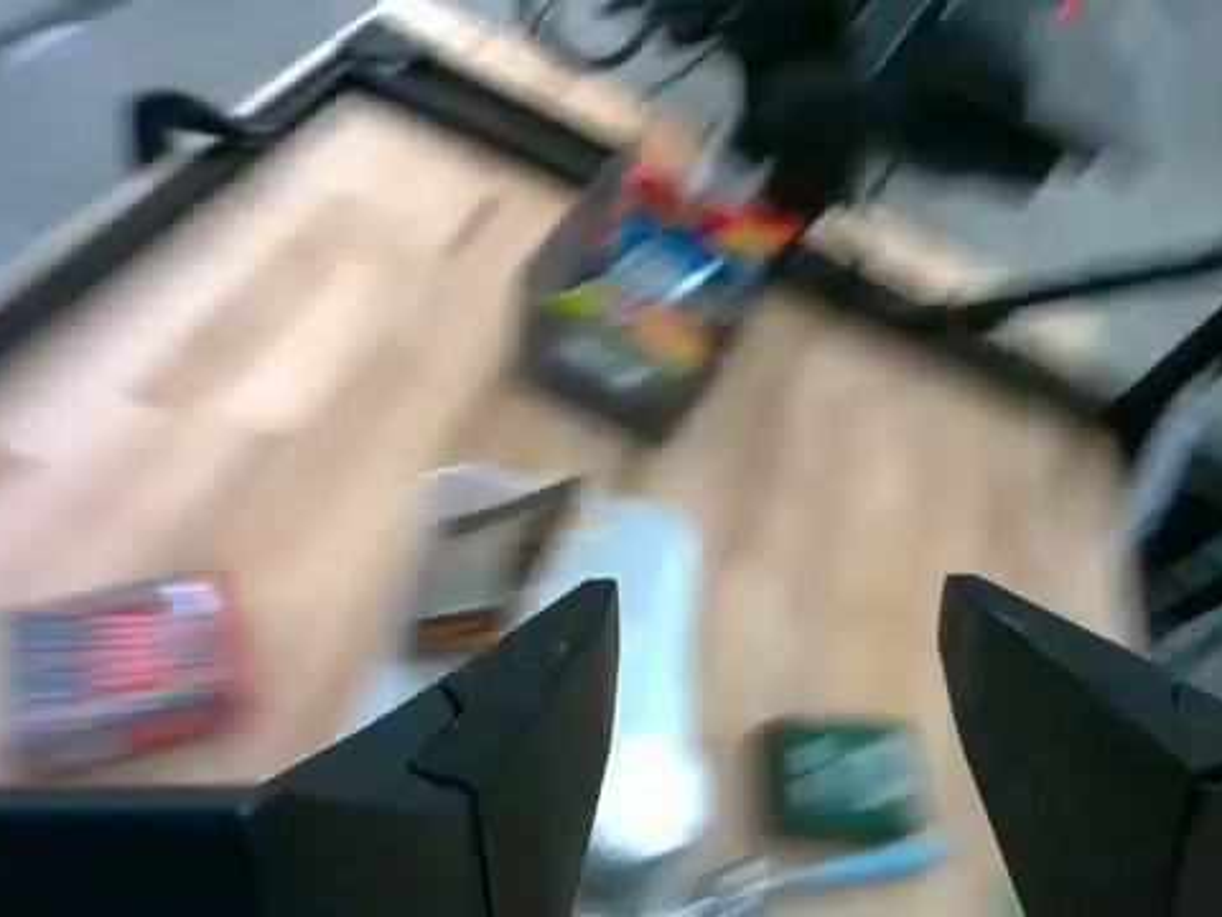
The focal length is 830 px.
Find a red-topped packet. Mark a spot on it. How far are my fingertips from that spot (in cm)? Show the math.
Where the fingertips would meet: at (786, 610), depth ≈ 11.0 cm
Red-topped packet: at (123, 650), depth ≈ 33.5 cm
Ahead = object depth − fingertip depth = 33.5 − 11.0 = 22.5 cm
Right of the fingertips ≈ -25.1 cm
Down from the fingertips ≈ 5.7 cm
Distance = √(ahead² + right² + down²) = √(22.5² + (-25.1)² + 5.7²) = 34.2 cm
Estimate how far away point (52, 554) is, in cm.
38.6
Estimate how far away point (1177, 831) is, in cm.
6.2
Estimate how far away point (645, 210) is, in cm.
52.8
